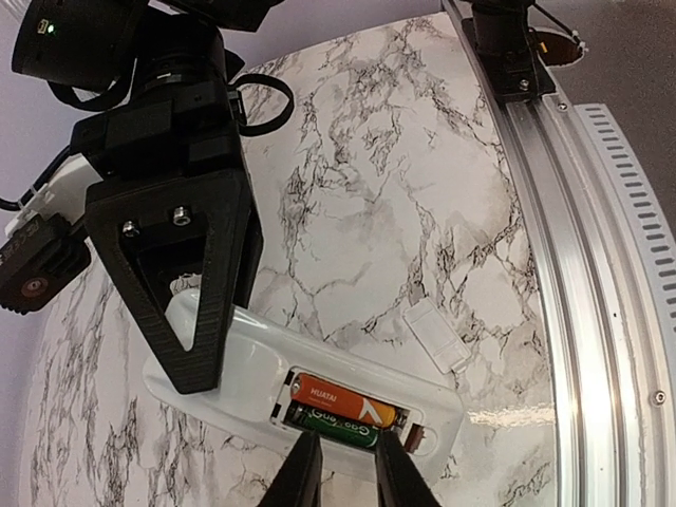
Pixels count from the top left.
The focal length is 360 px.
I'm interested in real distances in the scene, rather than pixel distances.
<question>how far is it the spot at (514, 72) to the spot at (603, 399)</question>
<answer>roughly 12.8 in</answer>
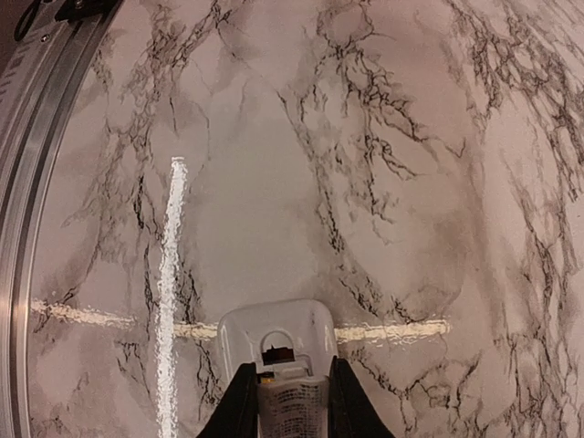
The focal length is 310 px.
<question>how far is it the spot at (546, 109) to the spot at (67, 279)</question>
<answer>roughly 14.0 in</answer>
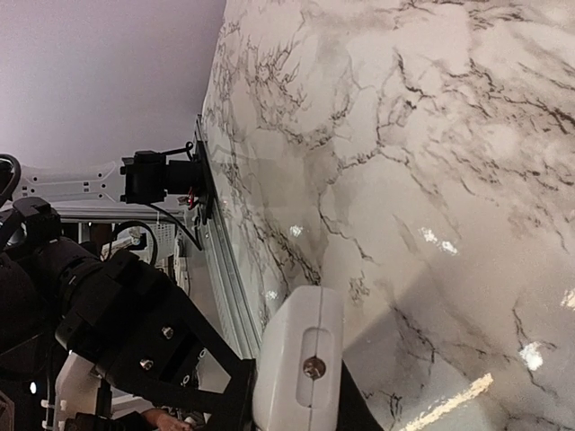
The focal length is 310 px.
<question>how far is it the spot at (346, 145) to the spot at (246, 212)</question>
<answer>roughly 6.8 in</answer>
